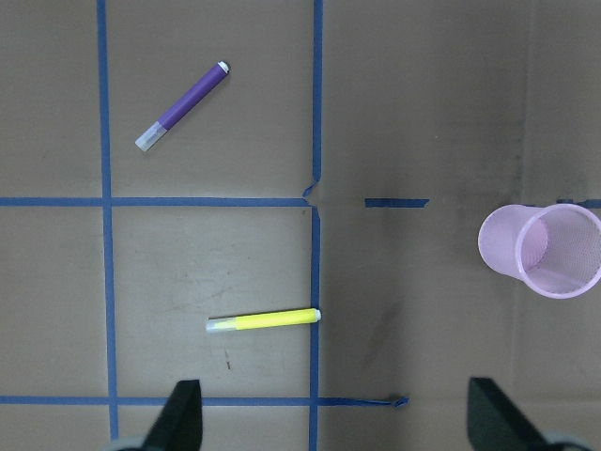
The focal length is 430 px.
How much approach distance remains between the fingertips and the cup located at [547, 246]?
~0.339 meters
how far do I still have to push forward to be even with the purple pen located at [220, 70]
~0.338 meters
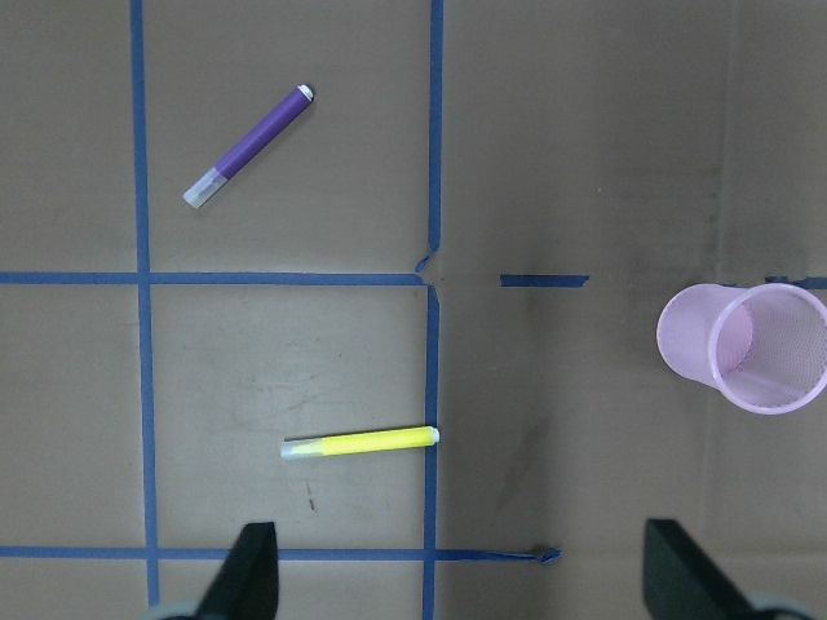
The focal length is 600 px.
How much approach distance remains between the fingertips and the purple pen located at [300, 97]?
~0.335 meters
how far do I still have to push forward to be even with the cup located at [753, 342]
~0.335 meters
